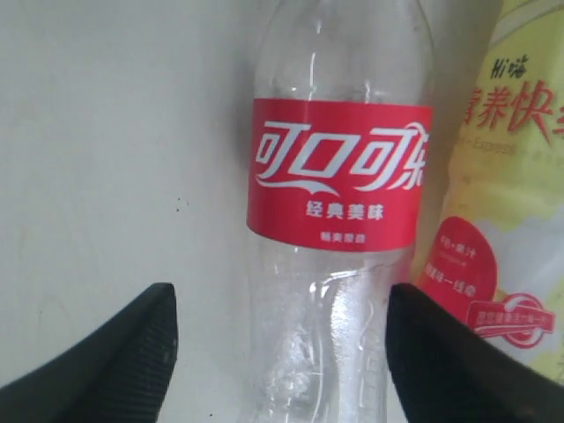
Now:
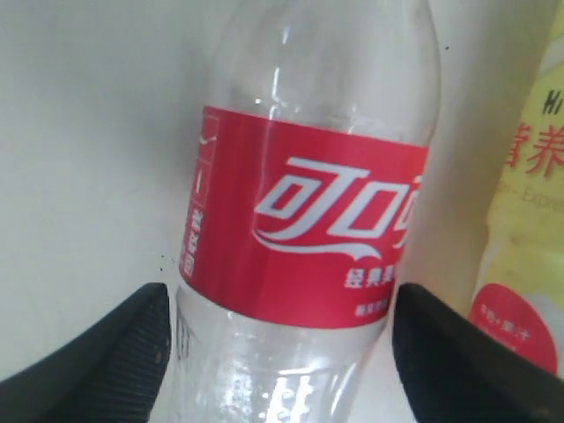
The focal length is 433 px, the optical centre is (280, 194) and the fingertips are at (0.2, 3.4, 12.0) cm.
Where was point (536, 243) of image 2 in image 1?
[482, 180]
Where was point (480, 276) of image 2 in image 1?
[442, 213]
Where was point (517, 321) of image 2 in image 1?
[467, 243]
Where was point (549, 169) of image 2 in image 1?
[493, 121]
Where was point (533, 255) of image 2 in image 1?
[480, 190]
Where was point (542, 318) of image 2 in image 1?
[486, 239]
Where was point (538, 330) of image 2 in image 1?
[483, 248]
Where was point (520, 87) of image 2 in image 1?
[475, 60]
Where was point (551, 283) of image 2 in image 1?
[493, 210]
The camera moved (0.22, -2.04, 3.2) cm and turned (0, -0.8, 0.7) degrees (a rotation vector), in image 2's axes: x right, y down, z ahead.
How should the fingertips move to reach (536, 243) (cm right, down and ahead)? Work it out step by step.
Same point in image 1: (482, 180)
Lens distortion: small
With the camera's turn undone = (482, 180) rotated by (0, 0.8, -0.7) degrees = (489, 177)
Disparity in y = 177 − 243 = -66 px
Pixels from centre = 177 − 194 = -17 px
Depth = (focal length × move down − pixels from centre × move ahead) / disparity = (433 × (-2.04) − (-17) × 3.2) / (-66) = (-883.32 − (-54.4)) / (-66) = -828.92 / (-66) = 12.6 cm
Right of the camera ≈ 7.3 cm
Down from the camera ≈ 1.4 cm
Offset = (right, down, depth) − fingertips = (7.3, 1.4, 12.6) − (0.2, 3.4, 12.0) = (7.1, -2.0, 0.6) cm
Between the fingers? no
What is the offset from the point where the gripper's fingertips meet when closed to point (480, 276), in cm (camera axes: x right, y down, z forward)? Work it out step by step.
Same point in image 1: (442, 213)
Lens distortion: small
With the camera's turn undone = (442, 213) rotated by (0, 0.8, -0.7) degrees = (449, 211)
Disparity in y = 211 − 276 = -65 px
Pixels from centre = 211 − 194 = 17 px
Depth = (focal length × move down − pixels from centre × move ahead) / disparity = (433 × (-2.04) − 17 × 3.2) / (-65) = (-883.32 − 54.4) / (-65) = -937.72 / (-65) = 14.4 cm
Right of the camera = (x − centre x) × depth / focal length = (480 − 280) × 14.4 / 433 = 6.7 cm
Down from the camera = (y − centre y) × depth / focal length = (276 − 194) × 14.4 / 433 = 2.7 cm
Offset = (right, down, depth) − fingertips = (6.7, 2.7, 14.4) − (0.2, 3.4, 12.0) = (6.5, -0.7, 2.4) cm
Between the fingers? no
